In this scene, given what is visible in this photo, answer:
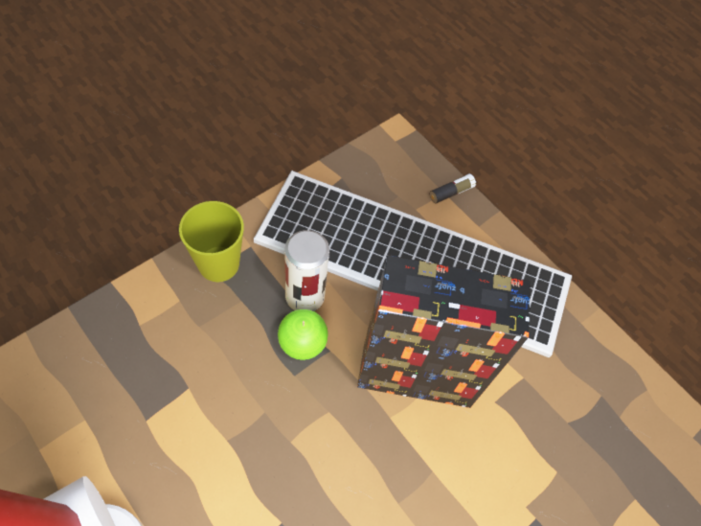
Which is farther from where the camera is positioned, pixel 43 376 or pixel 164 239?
pixel 164 239

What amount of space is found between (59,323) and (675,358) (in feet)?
5.385

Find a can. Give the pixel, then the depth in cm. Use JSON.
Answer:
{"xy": [305, 270], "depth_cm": 77.4}

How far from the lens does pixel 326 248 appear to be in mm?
781

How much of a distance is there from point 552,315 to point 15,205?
1.630 meters

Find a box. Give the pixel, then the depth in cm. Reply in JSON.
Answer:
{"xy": [441, 331], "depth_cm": 65.2}

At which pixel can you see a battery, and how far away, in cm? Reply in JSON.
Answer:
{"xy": [452, 189], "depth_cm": 97.9}

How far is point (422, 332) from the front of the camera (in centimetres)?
66.3

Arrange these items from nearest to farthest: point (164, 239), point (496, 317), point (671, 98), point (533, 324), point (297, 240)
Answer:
point (496, 317), point (297, 240), point (533, 324), point (164, 239), point (671, 98)

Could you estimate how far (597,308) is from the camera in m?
0.924

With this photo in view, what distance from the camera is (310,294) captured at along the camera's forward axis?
83.2cm

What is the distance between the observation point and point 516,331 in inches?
25.00

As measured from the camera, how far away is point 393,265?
65.9 centimetres

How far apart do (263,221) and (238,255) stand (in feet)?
0.287

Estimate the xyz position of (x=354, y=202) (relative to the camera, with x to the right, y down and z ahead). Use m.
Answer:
(0.006, -0.088, 0.957)

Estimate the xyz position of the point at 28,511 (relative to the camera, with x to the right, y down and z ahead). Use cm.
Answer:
(-20.9, 16.1, 42.7)

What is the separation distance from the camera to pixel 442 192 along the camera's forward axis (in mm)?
974

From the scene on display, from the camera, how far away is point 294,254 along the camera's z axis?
77.3 centimetres

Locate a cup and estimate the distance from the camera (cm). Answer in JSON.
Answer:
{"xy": [214, 237], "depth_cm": 89.9}

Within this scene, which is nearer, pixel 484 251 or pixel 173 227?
pixel 484 251

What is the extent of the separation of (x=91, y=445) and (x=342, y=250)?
40.2 centimetres
